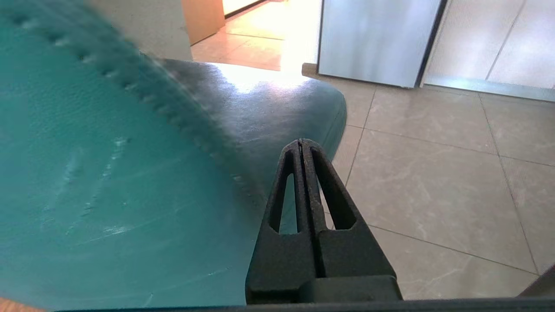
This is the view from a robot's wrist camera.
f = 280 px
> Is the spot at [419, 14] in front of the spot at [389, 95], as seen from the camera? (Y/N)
Y
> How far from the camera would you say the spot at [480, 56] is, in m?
1.57 meters
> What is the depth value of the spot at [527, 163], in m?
1.23 meters
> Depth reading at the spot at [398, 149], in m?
1.31 meters
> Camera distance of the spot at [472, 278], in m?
0.83 meters
